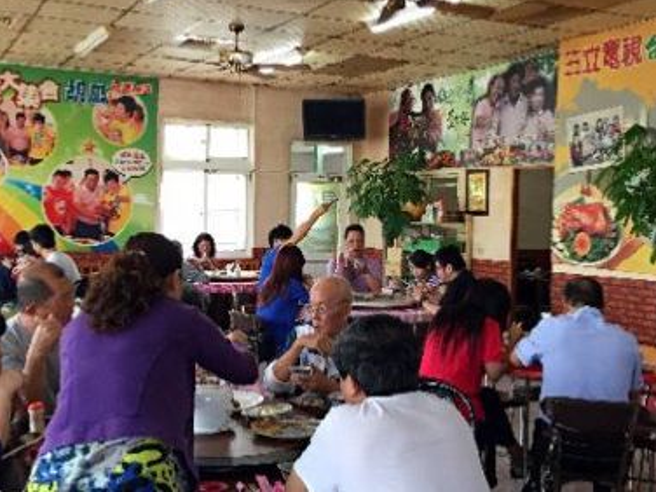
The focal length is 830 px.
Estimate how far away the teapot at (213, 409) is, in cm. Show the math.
Edges: (212, 384), (212, 434)
Actual span ≈ 17.0 cm
Span in pixels = 434 − 384 = 50 px
Depth = focal length × actual span ÷ span in pixels = 830 × 17.0 ÷ 50 = 282.2 cm
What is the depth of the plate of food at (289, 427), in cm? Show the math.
Edges: (249, 426), (317, 426)
Actual span ≈ 23.0 cm
Span in pixels = 317 − 249 = 68 px
Depth = focal length × actual span ÷ span in pixels = 830 × 23.0 ÷ 68 = 280.7 cm
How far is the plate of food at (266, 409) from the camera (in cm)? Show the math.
Edges: (240, 412), (293, 407)
Actual span ≈ 19.2 cm
Span in pixels = √((293 − 240)² + (412 − 407)²) = 53 px
Depth = focal length × actual span ÷ span in pixels = 830 × 19.2 ÷ 53 = 300.7 cm
